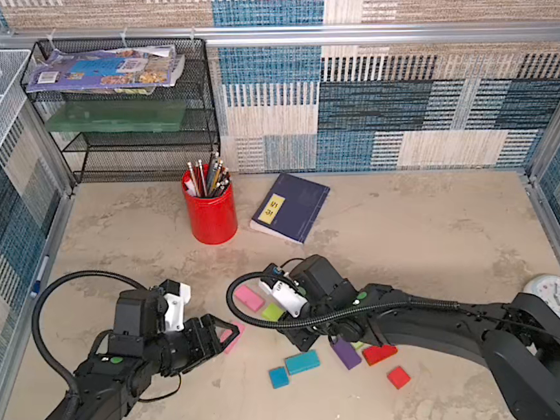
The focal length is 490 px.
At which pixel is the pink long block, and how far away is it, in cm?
(247, 296), 99.8 cm
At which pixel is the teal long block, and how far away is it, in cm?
(301, 362), 91.6 cm
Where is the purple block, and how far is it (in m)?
(347, 353), 0.928 m
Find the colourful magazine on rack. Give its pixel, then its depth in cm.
(122, 68), 84.9 cm
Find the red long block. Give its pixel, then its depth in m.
(373, 353), 0.934 m
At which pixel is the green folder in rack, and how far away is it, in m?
(71, 117), 1.017 m
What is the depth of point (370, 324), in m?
0.659
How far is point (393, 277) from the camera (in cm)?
104.2
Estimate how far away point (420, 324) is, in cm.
59.4
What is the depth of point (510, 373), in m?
0.487
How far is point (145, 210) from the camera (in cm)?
117.3
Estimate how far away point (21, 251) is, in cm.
107.2
